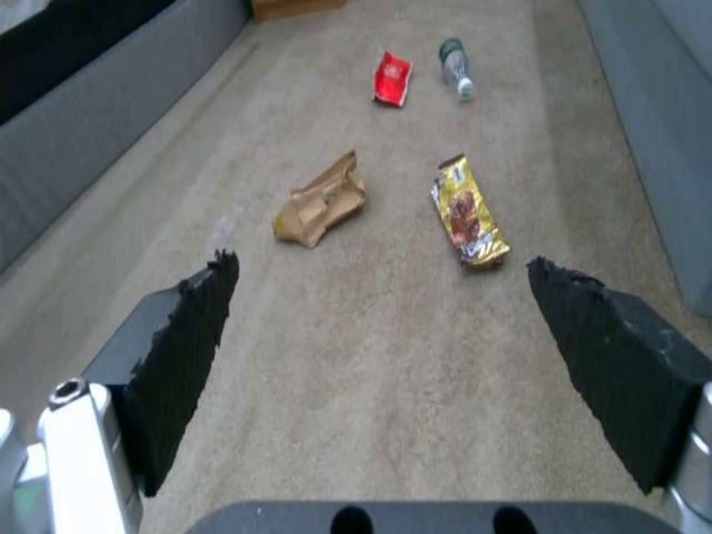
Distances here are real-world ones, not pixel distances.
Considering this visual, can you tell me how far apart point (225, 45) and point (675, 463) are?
1.65 meters

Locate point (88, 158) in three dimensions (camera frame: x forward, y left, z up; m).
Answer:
(0.962, 0.716, 0.223)

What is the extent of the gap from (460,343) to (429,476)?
0.14 m

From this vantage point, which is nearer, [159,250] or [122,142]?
[159,250]

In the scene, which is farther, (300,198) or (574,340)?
(300,198)

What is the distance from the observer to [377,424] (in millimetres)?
432

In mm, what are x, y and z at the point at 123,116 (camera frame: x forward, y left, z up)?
(1047, 678, 335)

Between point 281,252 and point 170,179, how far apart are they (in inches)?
17.40

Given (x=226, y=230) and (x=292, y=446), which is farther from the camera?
(x=226, y=230)

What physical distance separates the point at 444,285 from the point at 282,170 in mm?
451

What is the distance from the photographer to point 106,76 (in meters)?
1.00

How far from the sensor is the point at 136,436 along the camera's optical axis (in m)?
0.07

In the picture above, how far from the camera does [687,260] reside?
0.43 metres

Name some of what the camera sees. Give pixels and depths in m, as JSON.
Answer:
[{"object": "wrapper", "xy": [469, 213], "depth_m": 0.593}]

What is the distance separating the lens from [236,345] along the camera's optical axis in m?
0.55

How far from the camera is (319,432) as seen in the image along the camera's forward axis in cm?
44.0

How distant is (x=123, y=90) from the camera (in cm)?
104.4

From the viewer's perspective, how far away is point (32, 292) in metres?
0.74
